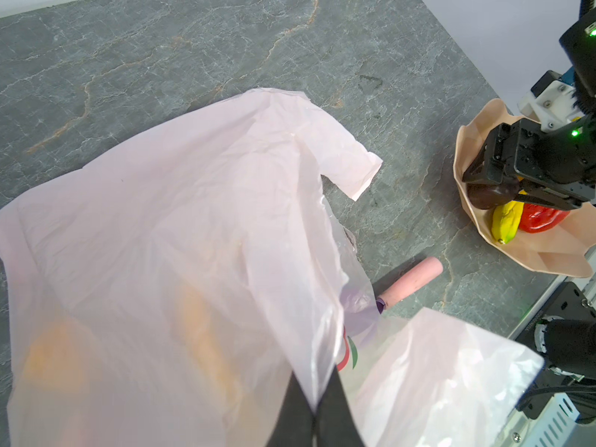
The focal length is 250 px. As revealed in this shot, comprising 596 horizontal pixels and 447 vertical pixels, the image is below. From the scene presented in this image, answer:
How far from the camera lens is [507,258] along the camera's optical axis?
1.221 feet

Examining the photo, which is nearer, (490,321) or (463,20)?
(490,321)

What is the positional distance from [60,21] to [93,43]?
5.3 cm

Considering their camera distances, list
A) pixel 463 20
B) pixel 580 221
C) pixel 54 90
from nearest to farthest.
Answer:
pixel 54 90
pixel 580 221
pixel 463 20

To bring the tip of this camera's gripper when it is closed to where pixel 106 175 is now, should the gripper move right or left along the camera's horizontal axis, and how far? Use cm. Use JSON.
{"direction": "left", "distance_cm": 22.1}

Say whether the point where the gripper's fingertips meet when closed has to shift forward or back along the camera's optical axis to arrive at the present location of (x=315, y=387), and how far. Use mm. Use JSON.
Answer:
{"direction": "back", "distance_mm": 19}

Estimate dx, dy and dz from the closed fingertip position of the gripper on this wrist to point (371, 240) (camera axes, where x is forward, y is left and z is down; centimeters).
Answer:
(24.6, -9.9, -2.7)

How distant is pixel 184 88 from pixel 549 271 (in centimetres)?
55.2

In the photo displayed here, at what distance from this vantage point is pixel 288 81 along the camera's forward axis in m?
0.385

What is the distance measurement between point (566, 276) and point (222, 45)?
634mm

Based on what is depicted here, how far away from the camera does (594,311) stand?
364mm

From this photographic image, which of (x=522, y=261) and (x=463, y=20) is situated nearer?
(x=522, y=261)

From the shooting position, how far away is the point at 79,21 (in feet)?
1.162

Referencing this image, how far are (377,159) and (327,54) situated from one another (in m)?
0.220

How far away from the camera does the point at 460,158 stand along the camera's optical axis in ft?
1.056

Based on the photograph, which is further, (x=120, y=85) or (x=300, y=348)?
(x=120, y=85)

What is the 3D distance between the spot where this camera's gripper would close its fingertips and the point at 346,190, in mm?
265

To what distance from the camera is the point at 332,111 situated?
1.265 feet

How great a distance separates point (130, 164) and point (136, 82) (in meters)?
0.123

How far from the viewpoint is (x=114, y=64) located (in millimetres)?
345

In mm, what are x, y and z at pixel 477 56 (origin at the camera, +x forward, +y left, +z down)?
(489, -364, -316)

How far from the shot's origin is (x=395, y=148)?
1.279 ft

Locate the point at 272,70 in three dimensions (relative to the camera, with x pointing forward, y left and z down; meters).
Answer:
(0.384, 0.039, -0.220)

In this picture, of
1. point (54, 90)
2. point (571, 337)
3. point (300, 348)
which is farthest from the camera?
point (54, 90)

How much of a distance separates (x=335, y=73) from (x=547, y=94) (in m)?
0.274

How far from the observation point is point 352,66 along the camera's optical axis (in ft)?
1.366

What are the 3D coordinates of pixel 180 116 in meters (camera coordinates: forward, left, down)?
(0.317, 0.146, -0.125)
